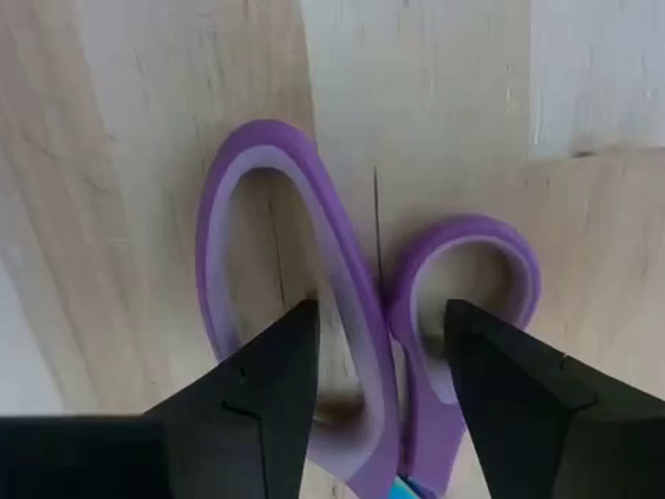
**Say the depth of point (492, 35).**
0.085 meters.

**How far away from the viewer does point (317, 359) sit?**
0.101 meters.

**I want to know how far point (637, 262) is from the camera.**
0.100 meters.

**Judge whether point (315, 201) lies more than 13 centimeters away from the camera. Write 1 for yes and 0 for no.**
0

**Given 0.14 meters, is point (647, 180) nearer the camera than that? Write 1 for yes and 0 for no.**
1

